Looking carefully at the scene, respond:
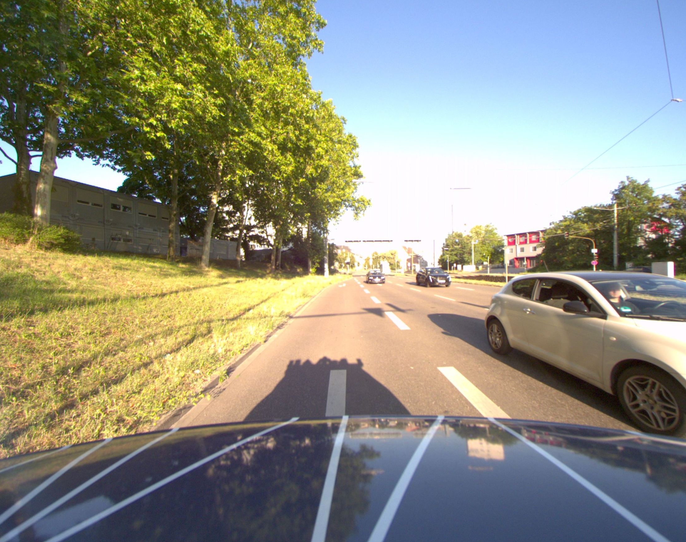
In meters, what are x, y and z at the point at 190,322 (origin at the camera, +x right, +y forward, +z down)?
(-4.23, 7.84, 1.43)

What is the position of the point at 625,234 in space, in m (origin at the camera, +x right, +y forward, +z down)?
(44.34, 43.98, -5.70)

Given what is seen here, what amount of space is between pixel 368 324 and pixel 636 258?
51695 mm

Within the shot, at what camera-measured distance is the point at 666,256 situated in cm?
3839

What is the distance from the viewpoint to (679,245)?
37.8 m

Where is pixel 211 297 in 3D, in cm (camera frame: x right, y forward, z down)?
(-557, 1202, 113)

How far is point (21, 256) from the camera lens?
372 inches

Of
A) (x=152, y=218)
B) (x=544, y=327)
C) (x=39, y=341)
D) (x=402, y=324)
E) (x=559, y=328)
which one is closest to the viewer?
(x=559, y=328)

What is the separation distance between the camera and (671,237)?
38.1 m

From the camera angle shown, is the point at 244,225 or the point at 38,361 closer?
the point at 38,361

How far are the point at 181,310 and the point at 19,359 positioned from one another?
480cm

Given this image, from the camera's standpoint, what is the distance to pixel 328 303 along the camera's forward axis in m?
14.5

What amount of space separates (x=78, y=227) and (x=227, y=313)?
22883 mm

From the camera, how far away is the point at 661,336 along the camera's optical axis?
8.57ft

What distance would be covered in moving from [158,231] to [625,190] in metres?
64.0

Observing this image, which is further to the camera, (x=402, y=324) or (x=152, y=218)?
(x=152, y=218)

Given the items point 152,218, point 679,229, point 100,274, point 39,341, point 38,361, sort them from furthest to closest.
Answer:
1. point 679,229
2. point 152,218
3. point 100,274
4. point 39,341
5. point 38,361

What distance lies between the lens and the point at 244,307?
1177 cm

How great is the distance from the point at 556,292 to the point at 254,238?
43313 mm

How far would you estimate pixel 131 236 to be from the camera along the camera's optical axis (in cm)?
2742

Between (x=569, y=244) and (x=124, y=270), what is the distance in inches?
2435

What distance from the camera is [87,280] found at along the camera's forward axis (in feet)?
31.2

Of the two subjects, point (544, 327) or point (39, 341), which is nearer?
point (544, 327)
